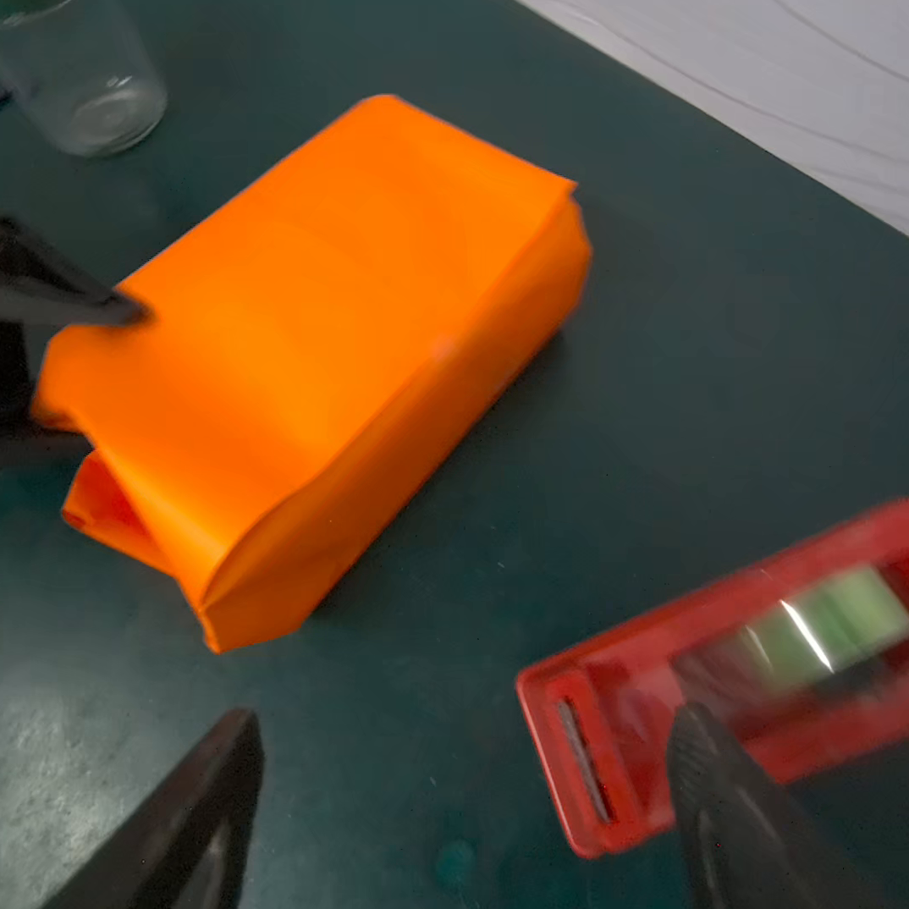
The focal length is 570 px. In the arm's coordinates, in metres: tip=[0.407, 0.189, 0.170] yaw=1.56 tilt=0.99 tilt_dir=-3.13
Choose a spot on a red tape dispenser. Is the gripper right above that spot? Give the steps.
Red tape dispenser: pixel (784, 680)
Spot straight below the gripper: (457, 766)
Offset right in the picture ≈ 0.108 m
Offset up in the picture ≈ 0.022 m
Picture right, in the arm's axes = (cos(yaw), sin(yaw)) = (cos(1.56), sin(1.56)) = (0.011, 1.000)
Picture up, in the arm's axes = (-sin(yaw), cos(yaw)) = (-1.000, 0.011)
Move = offset right * picture right + offset up * picture up = 0.108 * (0.011, 1.000) + 0.022 * (-1.000, 0.011) = (-0.021, 0.108) m
New position = tip + move = (0.407, 0.189) + (-0.021, 0.108) = (0.386, 0.297) m
Length of the move = sqrt((-0.021)^2 + 0.108^2) = 0.110 m
Lined up (within 0.02 m)? 0.110 >= 0.02, so no
